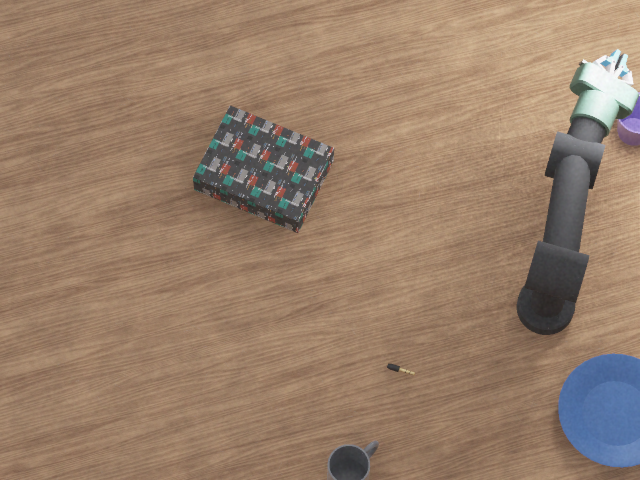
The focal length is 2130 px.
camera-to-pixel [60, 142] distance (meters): 3.99
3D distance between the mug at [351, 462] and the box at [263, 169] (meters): 0.57
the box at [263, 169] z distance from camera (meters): 3.91
